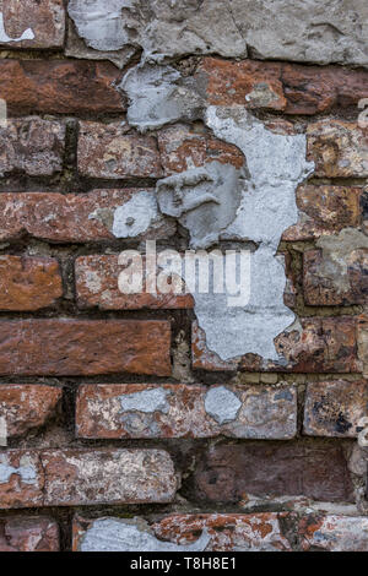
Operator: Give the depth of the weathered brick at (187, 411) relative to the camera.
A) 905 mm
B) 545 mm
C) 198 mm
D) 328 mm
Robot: A) 905 mm
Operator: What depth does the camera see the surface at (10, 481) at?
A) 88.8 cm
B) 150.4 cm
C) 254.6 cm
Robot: A) 88.8 cm
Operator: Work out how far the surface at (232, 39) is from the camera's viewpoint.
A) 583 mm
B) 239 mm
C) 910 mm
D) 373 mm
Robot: C) 910 mm
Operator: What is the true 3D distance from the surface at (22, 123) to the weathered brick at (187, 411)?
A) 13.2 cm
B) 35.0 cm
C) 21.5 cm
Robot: B) 35.0 cm
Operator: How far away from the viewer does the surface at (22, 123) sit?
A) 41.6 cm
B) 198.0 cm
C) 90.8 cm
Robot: C) 90.8 cm
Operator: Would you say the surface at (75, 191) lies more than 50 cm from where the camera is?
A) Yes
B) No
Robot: A) Yes
